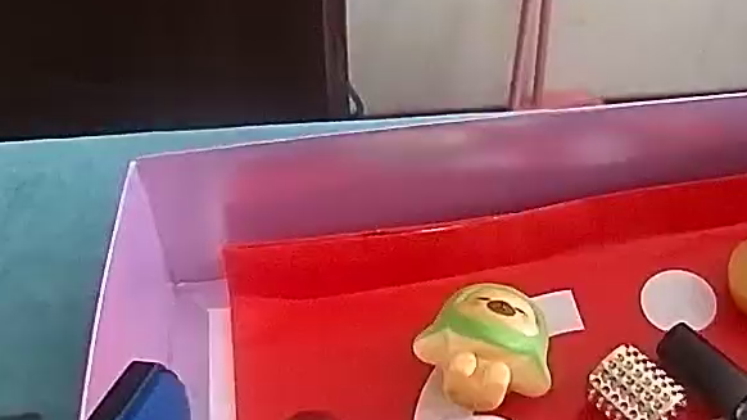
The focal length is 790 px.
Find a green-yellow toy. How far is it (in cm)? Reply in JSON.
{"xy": [485, 343], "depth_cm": 24.9}
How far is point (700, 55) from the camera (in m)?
1.490
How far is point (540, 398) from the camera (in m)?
0.271
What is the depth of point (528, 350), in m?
0.253
